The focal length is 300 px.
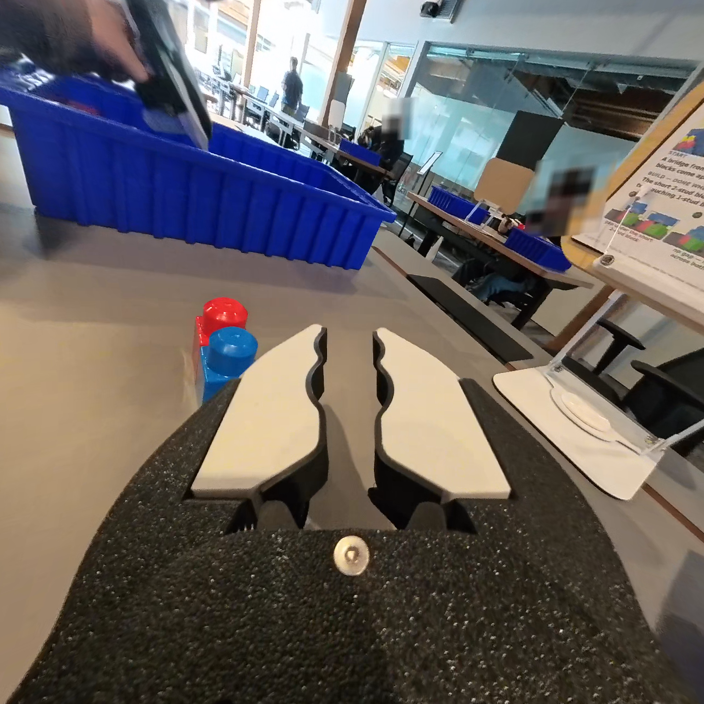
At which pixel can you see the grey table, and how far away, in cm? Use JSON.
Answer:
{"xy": [95, 381], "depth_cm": 18.0}

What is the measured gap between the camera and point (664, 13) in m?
2.579

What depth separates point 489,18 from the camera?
12.447ft

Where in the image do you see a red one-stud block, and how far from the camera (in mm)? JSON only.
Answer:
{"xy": [223, 314], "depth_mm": 184}

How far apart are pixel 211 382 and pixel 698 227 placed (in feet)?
1.530

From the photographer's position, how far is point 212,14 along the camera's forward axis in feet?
15.431

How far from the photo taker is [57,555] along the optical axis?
119 millimetres

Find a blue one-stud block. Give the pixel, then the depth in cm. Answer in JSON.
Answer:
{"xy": [230, 356], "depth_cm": 16.3}

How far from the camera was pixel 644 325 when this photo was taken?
2.772m

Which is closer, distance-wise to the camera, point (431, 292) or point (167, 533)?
point (167, 533)

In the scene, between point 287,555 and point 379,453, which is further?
point 379,453

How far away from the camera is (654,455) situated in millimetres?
366

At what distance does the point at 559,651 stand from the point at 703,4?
15.354 ft

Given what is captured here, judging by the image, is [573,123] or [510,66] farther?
[510,66]

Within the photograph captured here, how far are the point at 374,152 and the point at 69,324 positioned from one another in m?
3.560

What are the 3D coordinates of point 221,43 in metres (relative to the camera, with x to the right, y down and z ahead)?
(-2.187, -5.178, 4.957)

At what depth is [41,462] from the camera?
140mm

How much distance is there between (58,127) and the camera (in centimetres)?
25.0

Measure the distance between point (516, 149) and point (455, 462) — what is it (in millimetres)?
2181

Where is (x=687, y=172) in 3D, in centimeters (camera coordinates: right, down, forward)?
(34.9, -18.7, 30.7)
